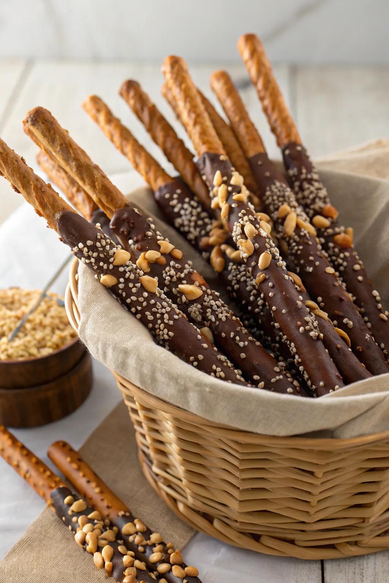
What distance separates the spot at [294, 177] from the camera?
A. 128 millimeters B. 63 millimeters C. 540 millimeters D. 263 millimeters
C
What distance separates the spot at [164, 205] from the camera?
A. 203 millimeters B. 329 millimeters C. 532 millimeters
C
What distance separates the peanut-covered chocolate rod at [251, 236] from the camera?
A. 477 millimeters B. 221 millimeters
A
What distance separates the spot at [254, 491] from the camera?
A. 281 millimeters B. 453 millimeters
B
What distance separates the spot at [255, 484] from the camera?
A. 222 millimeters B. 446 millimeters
B
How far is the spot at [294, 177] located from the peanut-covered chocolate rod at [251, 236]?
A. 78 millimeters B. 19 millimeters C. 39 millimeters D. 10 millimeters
A
